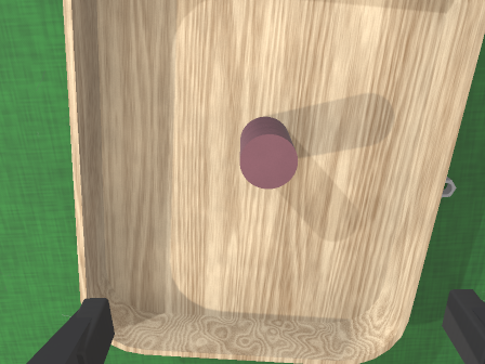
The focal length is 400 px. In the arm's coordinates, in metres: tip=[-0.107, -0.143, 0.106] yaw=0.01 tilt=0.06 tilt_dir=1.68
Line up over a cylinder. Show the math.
Cylinder: pixel (267, 153)
Going straight down, the gripper lands at: (261, 170)
Error right in the image ≈ 0.003 m
Error up in the image ≈ 0.011 m
Image right, in the arm's axes = (cos(yaw), sin(yaw)) = (cos(0.01), sin(0.01)) = (1.000, 0.010)
Image up, in the arm's axes = (-sin(yaw), cos(yaw)) = (-0.010, 1.000)
Move = error right × image right + error up × image up = 0.003 × (1.000, 0.010) + 0.011 × (-0.010, 1.000) = (0.003, 0.011) m
Goal = tip + move = (-0.107, -0.143) + (0.003, 0.011) = (-0.104, -0.132) m
Length of the move = √(0.003² + 0.011²) = 0.011 m
Lined up already (within 0.02 m)? 0.011 < 0.02, so yes
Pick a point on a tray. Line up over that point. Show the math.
Tray: pixel (234, 62)
Going straight down, the gripper lands at: (261, 170)
Error right in the image ≈ -0.015 m
Error up in the image ≈ 0.057 m
Image right, in the arm's axes = (cos(yaw), sin(yaw)) = (cos(0.01), sin(0.01)) = (1.000, 0.010)
Image up, in the arm's axes = (-sin(yaw), cos(yaw)) = (-0.010, 1.000)
Move = error right × image right + error up × image up = -0.015 × (1.000, 0.010) + 0.057 × (-0.010, 1.000) = (-0.016, 0.057) m
Goal = tip + move = (-0.107, -0.143) + (-0.016, 0.057) = (-0.123, -0.086) m
Length of the move = √((-0.016)² + 0.057²) = 0.059 m
Lined up already (within 0.02 m)? 0.059 ≥ 0.02, so no
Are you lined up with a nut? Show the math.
Nut: pixel (448, 189)
Going straight down, the gripper lands at: (261, 170)
Error right in the image ≈ 0.135 m
Error up in the image ≈ -0.033 m
Image right, in the arm's axes = (cos(yaw), sin(yaw)) = (cos(0.01), sin(0.01)) = (1.000, 0.010)
Image up, in the arm's axes = (-sin(yaw), cos(yaw)) = (-0.010, 1.000)
Move = error right × image right + error up × image up = 0.135 × (1.000, 0.010) + (-0.033) × (-0.010, 1.000) = (0.135, -0.032) m
Goal = tip + move = (-0.107, -0.143) + (0.135, -0.032) = (0.028, -0.175) m
Length of the move = √(0.135² + (-0.032)²) = 0.139 m
Lined up (within 0.02 m)? 0.139 ≥ 0.02, so no
